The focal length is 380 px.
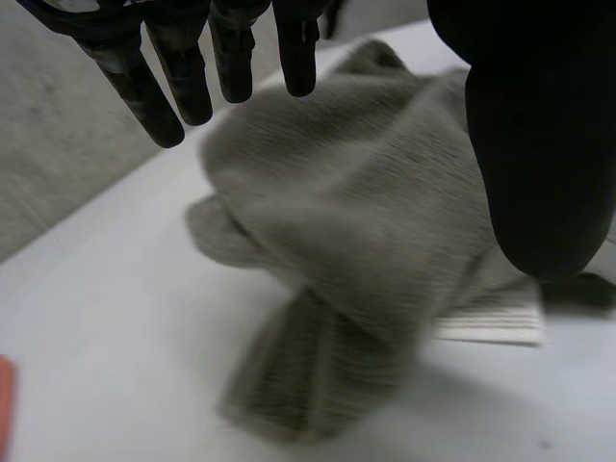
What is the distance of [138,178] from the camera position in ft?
2.072

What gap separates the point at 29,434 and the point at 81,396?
0.038 m

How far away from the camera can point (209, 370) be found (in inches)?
9.77

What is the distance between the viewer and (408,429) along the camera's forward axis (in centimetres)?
17.1

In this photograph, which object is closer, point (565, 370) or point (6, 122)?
point (565, 370)

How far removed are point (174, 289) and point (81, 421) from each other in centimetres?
11.8

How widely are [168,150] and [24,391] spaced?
0.481 metres

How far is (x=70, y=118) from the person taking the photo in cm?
59.6

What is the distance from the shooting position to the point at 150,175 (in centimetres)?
61.6

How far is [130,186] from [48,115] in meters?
0.154

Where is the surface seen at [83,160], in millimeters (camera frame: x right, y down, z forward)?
(-372, -122, 618)

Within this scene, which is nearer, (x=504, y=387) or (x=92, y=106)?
(x=504, y=387)

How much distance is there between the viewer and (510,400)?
6.57 inches

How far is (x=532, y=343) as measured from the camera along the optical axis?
0.601 ft

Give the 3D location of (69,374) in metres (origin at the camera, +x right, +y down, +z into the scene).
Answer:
(-0.190, 0.112, 0.298)

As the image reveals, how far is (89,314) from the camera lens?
0.360 meters

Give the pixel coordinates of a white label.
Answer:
(491,322)

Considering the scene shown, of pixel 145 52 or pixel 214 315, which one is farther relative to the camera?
pixel 145 52
